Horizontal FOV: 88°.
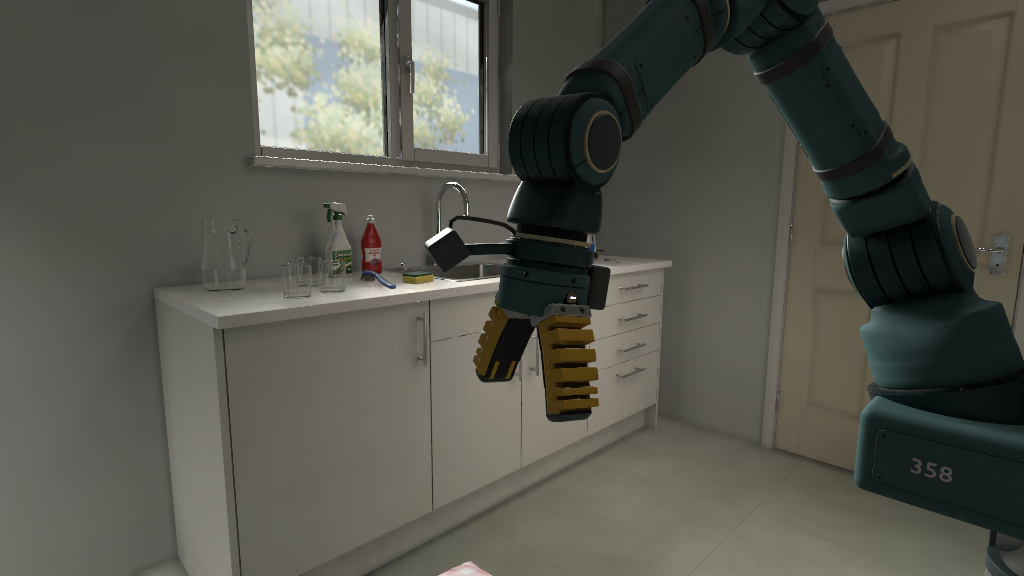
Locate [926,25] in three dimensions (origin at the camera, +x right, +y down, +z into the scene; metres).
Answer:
(1.604, -1.016, 2.053)

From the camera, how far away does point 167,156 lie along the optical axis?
64.42 inches

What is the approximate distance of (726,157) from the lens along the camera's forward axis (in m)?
2.641

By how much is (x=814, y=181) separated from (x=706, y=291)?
72.2 cm

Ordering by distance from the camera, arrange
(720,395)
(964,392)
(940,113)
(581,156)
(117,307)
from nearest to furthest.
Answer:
(581,156) → (964,392) → (117,307) → (940,113) → (720,395)

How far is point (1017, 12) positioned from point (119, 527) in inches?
136.61

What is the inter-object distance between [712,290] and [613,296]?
2.207 feet

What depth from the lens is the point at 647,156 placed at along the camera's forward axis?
9.668 feet

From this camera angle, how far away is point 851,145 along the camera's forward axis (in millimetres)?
581

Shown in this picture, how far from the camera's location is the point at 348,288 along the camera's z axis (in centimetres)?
166.4

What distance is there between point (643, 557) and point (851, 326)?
139.5 cm

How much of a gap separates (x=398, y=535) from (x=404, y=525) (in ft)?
0.115

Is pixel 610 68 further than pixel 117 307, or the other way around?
pixel 117 307

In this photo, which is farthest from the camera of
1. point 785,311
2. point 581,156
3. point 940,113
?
point 785,311

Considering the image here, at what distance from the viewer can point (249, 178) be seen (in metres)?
1.810

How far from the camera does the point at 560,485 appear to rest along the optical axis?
88.80 inches

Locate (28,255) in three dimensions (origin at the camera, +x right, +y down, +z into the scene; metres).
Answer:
(-1.308, -0.088, 1.435)

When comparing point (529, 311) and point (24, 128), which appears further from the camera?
point (24, 128)

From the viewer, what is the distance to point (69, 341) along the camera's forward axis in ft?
4.974

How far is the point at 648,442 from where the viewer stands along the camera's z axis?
2681mm

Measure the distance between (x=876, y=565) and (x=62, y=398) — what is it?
257.5 cm

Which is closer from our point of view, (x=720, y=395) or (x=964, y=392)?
(x=964, y=392)

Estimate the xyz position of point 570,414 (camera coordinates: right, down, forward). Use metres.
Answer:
(0.041, 0.089, 0.374)
